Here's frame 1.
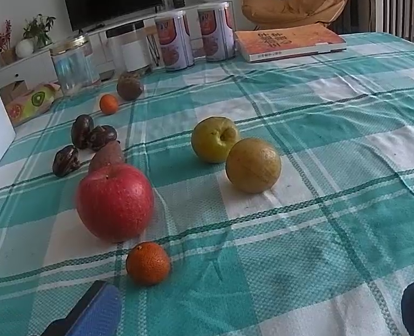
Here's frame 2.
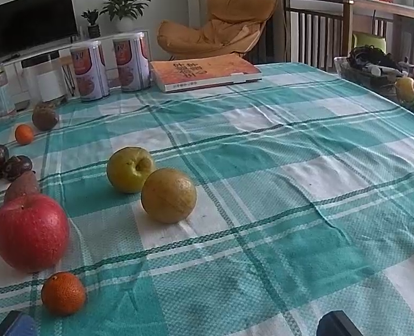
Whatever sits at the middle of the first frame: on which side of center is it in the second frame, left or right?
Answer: Left
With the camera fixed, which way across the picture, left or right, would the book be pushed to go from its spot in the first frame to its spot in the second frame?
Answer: Left
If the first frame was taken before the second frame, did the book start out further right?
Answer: Yes
